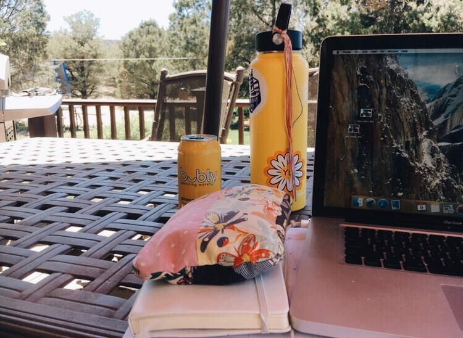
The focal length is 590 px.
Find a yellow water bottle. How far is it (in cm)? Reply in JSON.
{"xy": [279, 110], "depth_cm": 87.9}
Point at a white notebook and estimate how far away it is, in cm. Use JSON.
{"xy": [211, 308], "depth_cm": 62.0}
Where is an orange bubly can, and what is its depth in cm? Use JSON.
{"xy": [198, 167], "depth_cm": 85.6}
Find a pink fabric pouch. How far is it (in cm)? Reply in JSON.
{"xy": [218, 237], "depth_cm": 65.9}
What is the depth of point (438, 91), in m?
0.825
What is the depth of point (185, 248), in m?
0.662
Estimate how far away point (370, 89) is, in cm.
84.9
